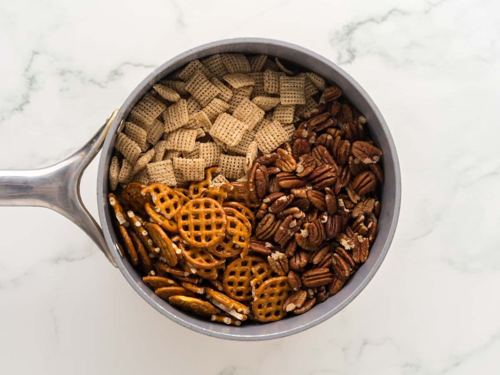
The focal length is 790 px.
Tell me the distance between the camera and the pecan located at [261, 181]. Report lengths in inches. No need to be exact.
21 inches
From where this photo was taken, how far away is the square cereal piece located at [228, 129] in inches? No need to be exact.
21 inches
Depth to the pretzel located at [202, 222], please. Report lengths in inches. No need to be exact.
20 inches
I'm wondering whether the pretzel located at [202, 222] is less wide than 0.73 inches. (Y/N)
N
